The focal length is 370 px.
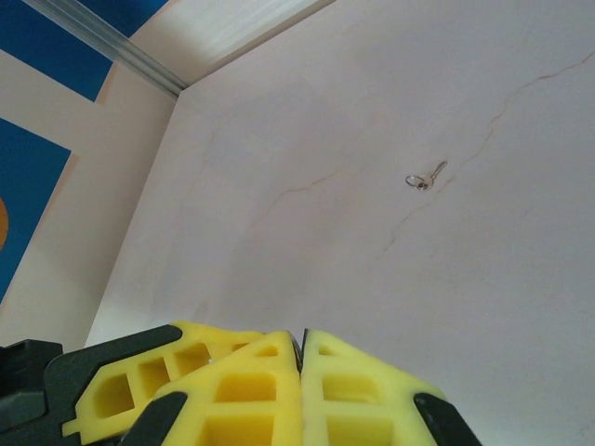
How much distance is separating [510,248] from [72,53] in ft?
2.553

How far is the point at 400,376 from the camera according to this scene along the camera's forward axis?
0.228 ft

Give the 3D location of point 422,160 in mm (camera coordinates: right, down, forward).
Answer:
(107, -53, 306)

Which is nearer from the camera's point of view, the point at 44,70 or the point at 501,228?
the point at 501,228

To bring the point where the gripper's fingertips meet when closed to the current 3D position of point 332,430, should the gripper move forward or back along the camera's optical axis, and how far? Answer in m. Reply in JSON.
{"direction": "back", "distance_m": 0.037}

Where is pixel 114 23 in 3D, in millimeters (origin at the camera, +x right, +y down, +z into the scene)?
(-340, -375, 680)

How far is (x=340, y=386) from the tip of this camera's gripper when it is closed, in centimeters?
2.3

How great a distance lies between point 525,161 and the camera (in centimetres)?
24.9

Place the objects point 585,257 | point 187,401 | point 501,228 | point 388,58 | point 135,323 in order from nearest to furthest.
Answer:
point 187,401, point 585,257, point 501,228, point 388,58, point 135,323

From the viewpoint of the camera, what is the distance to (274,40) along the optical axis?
1.893 feet

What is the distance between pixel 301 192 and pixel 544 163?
0.220 metres

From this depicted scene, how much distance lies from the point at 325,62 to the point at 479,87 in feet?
0.708

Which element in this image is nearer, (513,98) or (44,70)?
(513,98)

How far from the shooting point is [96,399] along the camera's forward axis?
10.5 cm

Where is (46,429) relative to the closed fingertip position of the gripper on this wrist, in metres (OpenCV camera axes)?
(-0.070, 0.023, 0.005)

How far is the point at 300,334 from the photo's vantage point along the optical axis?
321mm

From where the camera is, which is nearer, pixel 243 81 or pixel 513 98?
pixel 513 98

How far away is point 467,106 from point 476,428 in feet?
0.770

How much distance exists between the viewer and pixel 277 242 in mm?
388

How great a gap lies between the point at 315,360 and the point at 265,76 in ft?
1.773

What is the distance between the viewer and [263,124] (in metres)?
0.498

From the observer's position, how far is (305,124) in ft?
1.427

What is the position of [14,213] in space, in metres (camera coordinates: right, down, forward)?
(-0.463, -0.016, 0.595)

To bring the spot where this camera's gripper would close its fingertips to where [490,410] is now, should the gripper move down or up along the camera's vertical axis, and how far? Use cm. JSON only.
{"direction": "down", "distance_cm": 7.5}

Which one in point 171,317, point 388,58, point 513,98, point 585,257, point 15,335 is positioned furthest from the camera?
point 15,335

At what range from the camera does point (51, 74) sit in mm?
645

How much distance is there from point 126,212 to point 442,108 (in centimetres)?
61.9
